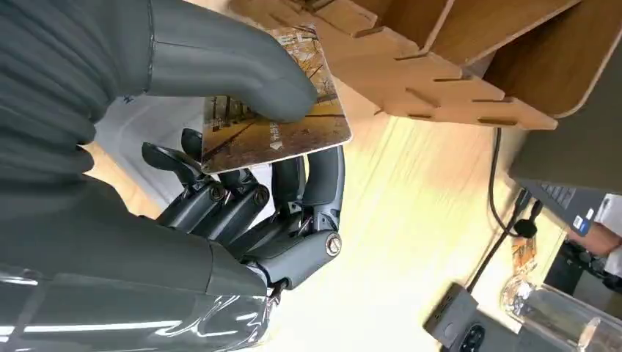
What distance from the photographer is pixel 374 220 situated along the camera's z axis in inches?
12.05

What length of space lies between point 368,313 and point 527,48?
0.275 metres

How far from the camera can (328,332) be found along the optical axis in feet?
1.028

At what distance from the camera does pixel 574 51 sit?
0.592 ft

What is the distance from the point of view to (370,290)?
328 millimetres

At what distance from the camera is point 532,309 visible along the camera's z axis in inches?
16.25

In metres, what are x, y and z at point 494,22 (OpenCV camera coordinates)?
(0.110, -0.093, 0.188)

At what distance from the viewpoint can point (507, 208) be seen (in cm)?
40.4

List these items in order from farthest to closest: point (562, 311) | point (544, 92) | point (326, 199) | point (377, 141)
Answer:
point (562, 311), point (377, 141), point (544, 92), point (326, 199)

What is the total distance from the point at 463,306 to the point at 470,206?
0.124 metres

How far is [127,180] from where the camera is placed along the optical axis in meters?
0.202

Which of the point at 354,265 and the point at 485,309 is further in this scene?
the point at 485,309

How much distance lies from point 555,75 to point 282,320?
0.271 m

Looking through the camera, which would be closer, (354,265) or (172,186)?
(172,186)

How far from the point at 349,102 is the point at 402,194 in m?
0.112

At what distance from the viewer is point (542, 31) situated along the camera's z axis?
0.671ft

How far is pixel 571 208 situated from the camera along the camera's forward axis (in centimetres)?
45.5

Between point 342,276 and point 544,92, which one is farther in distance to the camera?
point 342,276

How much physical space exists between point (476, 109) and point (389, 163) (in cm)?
11.5

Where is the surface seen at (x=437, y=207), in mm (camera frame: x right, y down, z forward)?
(137, 32, 344)

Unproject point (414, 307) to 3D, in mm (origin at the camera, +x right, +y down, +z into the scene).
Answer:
(119, 150, 366)

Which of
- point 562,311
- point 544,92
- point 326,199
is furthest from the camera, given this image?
point 562,311

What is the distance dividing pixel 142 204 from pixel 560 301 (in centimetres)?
48.8
